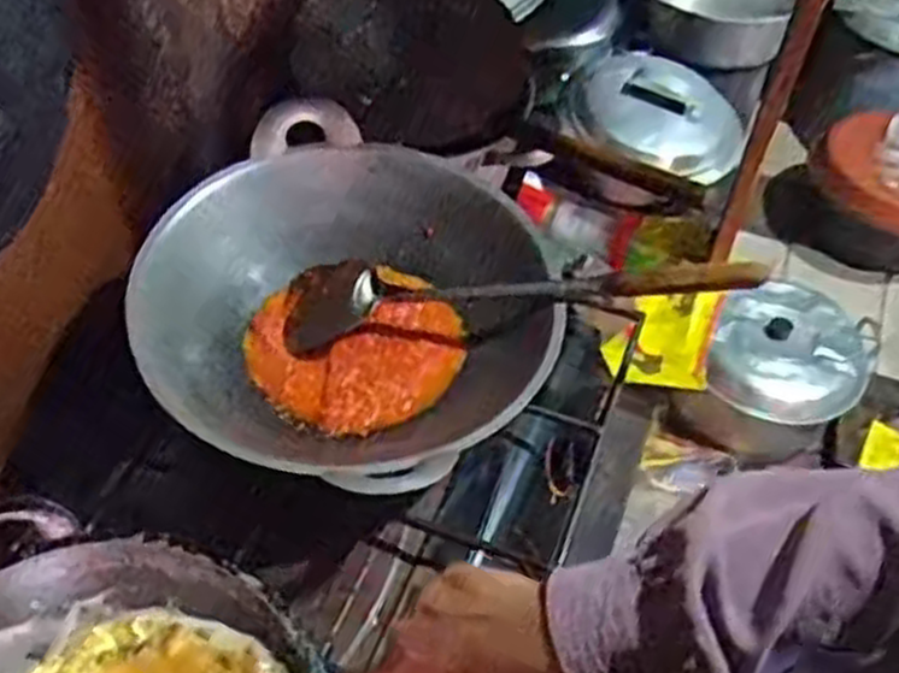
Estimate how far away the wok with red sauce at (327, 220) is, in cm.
83.7
